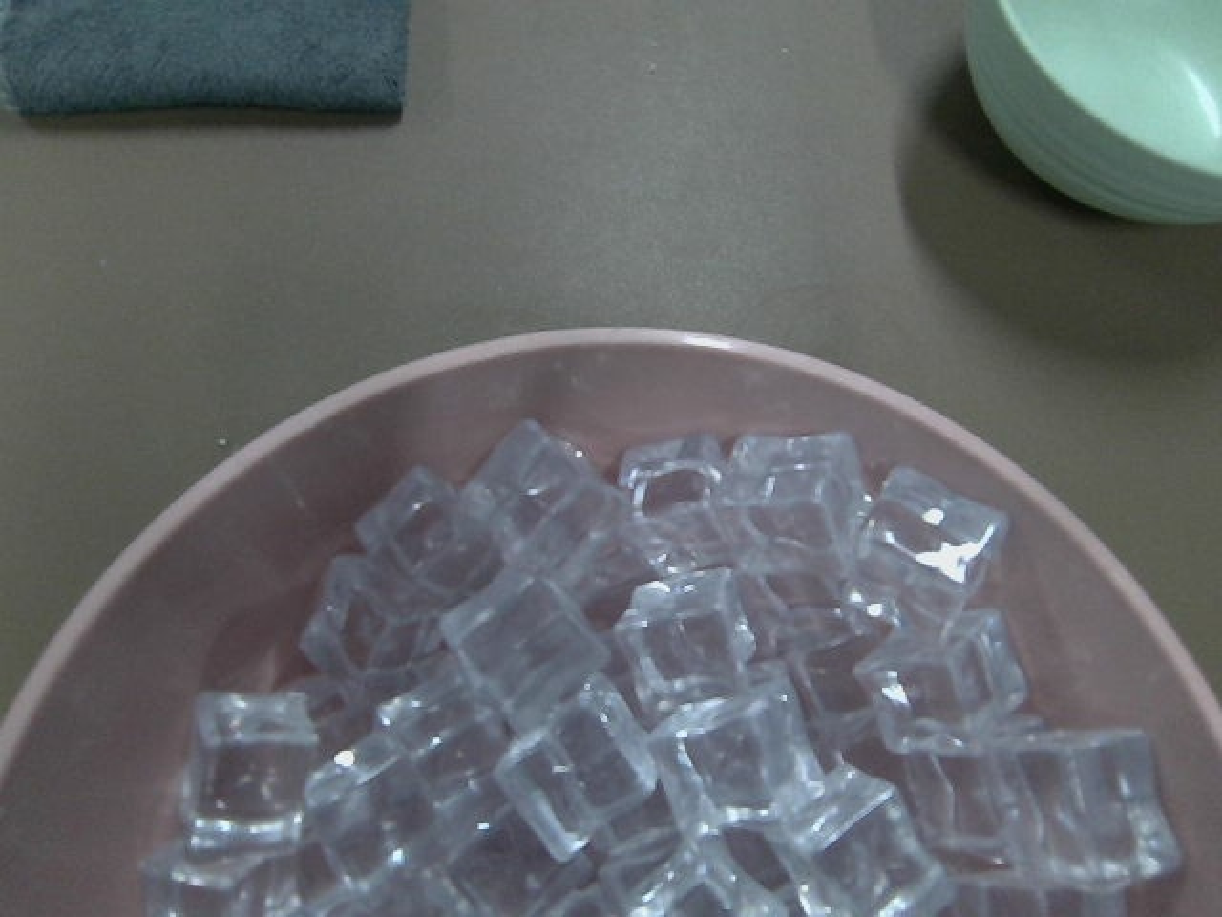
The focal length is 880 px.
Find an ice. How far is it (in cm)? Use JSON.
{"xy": [256, 740], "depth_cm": 16.4}
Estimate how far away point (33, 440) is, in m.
0.243
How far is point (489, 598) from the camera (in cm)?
17.2
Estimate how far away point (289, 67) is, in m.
0.271
